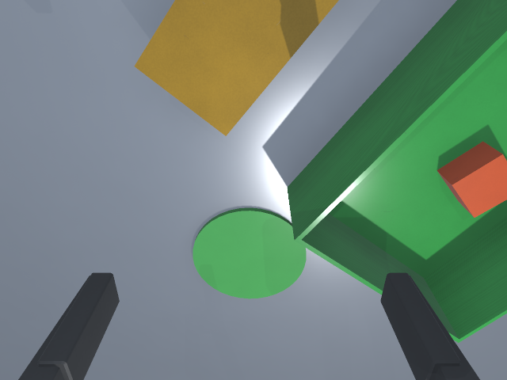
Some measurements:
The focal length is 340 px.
the 3d offset from hand to the point at 324,39 in hand frame
A. left 4.1cm / up 6.9cm / forward 12.1cm
B. right 4.1cm / down 6.9cm / forward 12.1cm
C. right 4.1cm / up 6.9cm / forward 12.1cm
D. left 4.1cm / down 6.9cm / forward 12.1cm
C. right 4.1cm / up 6.9cm / forward 12.1cm
distance left right from fingers to the bin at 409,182?
A. left 10.7cm
B. right 10.7cm
B. right 10.7cm
Let me know if the block near 478,178 or the point at 234,152 is nearer to the fingertips.
A. the block near 478,178
B. the point at 234,152
B. the point at 234,152
If I wanted my jaws lined up with the point at 107,209, how far would I slide sideways?
A. right 10.5cm
B. left 10.5cm
B. left 10.5cm
How far do the arm's fingertips sit from the coaster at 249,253?
A. 1.7cm
B. 14.9cm
C. 3.5cm
D. 7.3cm
B. 14.9cm
